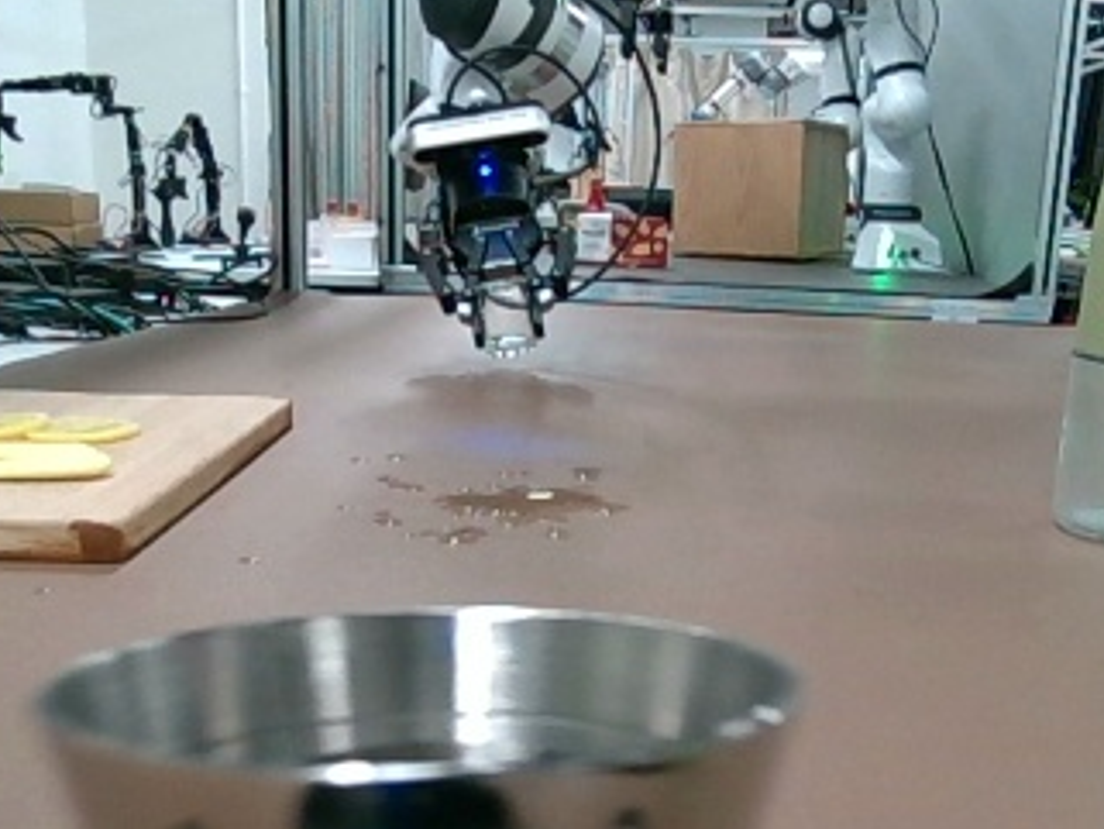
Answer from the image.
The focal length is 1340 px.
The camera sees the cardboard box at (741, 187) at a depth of 344.8 cm.
